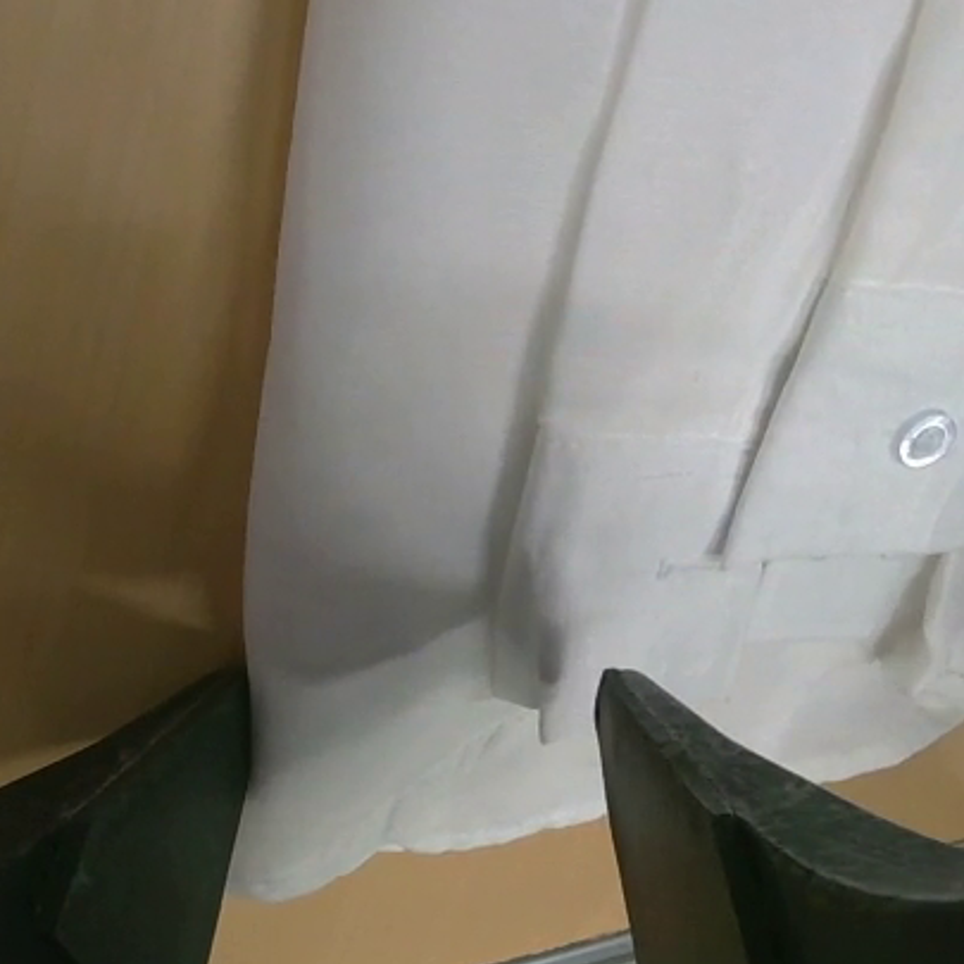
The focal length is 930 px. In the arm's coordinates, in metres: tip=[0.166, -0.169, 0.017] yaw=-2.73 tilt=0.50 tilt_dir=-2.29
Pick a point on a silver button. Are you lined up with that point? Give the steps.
Silver button: pixel (929, 434)
Spot straight below the gripper: (410, 671)
Gap right in the image ≈ 0.106 m
Gap up in the image ≈ 0.018 m
Image right, in the arm's axes = (cos(yaw), sin(yaw)) = (cos(-2.73), sin(-2.73)) = (-0.916, -0.400)
Image up, in the arm's axes = (-sin(yaw), cos(yaw)) = (0.400, -0.916)
Move = gap right × image right + gap up × image up = 0.106 × (-0.916, -0.400) + 0.018 × (0.400, -0.916) = (-0.090, -0.059) m
Target = tip + move = (0.166, -0.169) + (-0.090, -0.059) = (0.076, -0.228) m
Distance to move = √((-0.090)² + (-0.059)²) = 0.108 m
Lined up (within 0.02 m)? 0.108 ≥ 0.02, so no
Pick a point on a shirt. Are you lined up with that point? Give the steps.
Shirt: pixel (727, 343)
Spot straight below the gripper: (410, 671)
Gap right in the image ≈ 0.053 m
Gap up in the image ≈ 0.047 m
Image right, in the arm's axes = (cos(yaw), sin(yaw)) = (cos(-2.73), sin(-2.73)) = (-0.916, -0.400)
Image up, in the arm's axes = (-sin(yaw), cos(yaw)) = (0.400, -0.916)
Move = gap right × image right + gap up × image up = 0.053 × (-0.916, -0.400) + 0.047 × (0.400, -0.916) = (-0.030, -0.064) m
Target = tip + move = (0.166, -0.169) + (-0.030, -0.064) = (0.136, -0.233) m
Distance to move = √((-0.030)² + (-0.064)²) = 0.071 m
Lined up (within 0.02 m)? 0.071 ≥ 0.02, so no
